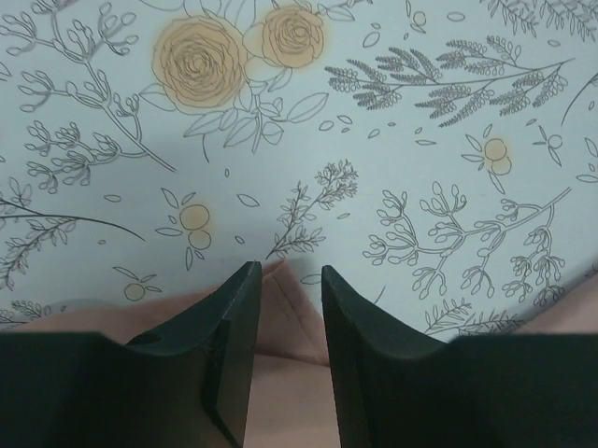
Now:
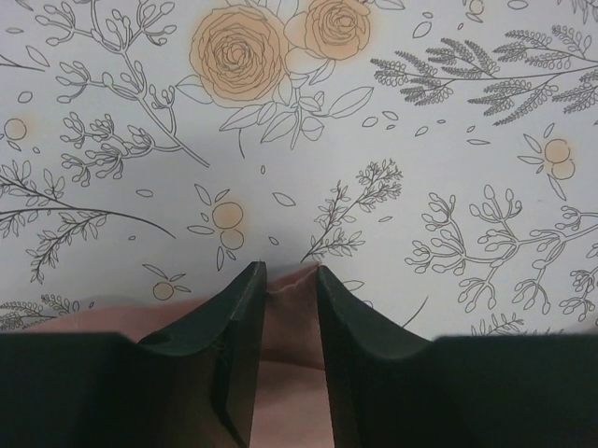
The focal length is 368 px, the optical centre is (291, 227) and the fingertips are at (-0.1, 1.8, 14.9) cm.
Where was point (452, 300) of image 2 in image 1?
[407, 288]
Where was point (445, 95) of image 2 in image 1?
[394, 100]
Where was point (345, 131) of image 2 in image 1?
[303, 134]
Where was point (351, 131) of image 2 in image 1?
[309, 134]
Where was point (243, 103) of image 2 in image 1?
[206, 109]
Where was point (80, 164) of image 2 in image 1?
[47, 172]
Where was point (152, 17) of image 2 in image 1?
[114, 27]
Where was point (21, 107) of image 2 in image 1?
out of view
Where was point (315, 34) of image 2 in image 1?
[272, 43]
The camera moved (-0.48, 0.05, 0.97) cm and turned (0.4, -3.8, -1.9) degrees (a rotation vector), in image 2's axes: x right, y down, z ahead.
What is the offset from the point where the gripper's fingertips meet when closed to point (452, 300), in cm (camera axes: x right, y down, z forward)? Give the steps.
Same point in image 1: (407, 288)
Lens distortion: small
With the camera's turn undone = (407, 288) rotated by (-0.4, 3.8, 1.9) degrees = (432, 296)
Parallax in x = 432 - 452 = -20 px
Pixels from centre = 432 - 291 = 141 px
Depth = (focal length * move right - pixels from centre * move ahead) / parallax = (368 * (-0.48) - 141 * 0.97) / (-20) = (-176.64 - 136.77) / (-20) = -313.41 / (-20) = 15.7 cm
Right of the camera = (x - centre x) * depth / focal length = (452 - 291) * 15.7 / 368 = 6.9 cm
Down from the camera = (y - centre y) * depth / focal length = (300 - 227) * 15.7 / 368 = 3.1 cm
From the fingertips = (right, down, depth) - fingertips = (6.9, 3.1, 15.7) - (-0.1, 1.8, 14.9) = (7.0, 1.3, 0.8) cm
Would closing now pinch that exact spot? no
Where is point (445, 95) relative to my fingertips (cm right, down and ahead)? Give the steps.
Same point in image 1: (394, 100)
Lens distortion: small
With the camera's turn undone = (394, 100) rotated by (-0.4, 3.8, 1.9) degrees = (425, 104)
Parallax in x = 425 - 445 = -20 px
Pixels from centre = 425 - 291 = 134 px
Depth = (focal length * move right - pixels from centre * move ahead) / parallax = (368 * (-0.48) - 134 * 0.97) / (-20) = (-176.64 - 129.98) / (-20) = -306.62 / (-20) = 15.3 cm
Right of the camera = (x - centre x) * depth / focal length = (445 - 291) * 15.3 / 368 = 6.4 cm
Down from the camera = (y - centre y) * depth / focal length = (95 - 227) * 15.3 / 368 = -5.5 cm
From the fingertips = (right, down, depth) - fingertips = (6.4, -5.5, 15.3) - (-0.1, 1.8, 14.9) = (6.5, -7.3, 0.4) cm
Would closing now pinch that exact spot? no
